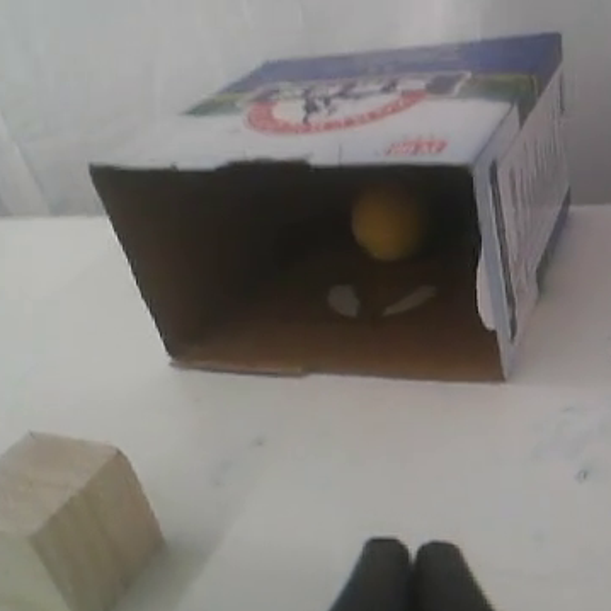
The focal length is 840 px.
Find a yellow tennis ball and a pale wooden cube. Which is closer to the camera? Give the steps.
Yellow tennis ball: pixel (388, 213), depth: about 62.3 cm
Pale wooden cube: pixel (51, 528), depth: about 36.7 cm
Compare the depths: 36.7 < 62.3
Closer: pale wooden cube
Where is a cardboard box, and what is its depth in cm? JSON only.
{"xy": [230, 199], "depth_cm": 61.9}
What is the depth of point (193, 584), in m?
0.406
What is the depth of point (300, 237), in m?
0.694
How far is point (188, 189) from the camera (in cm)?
57.8
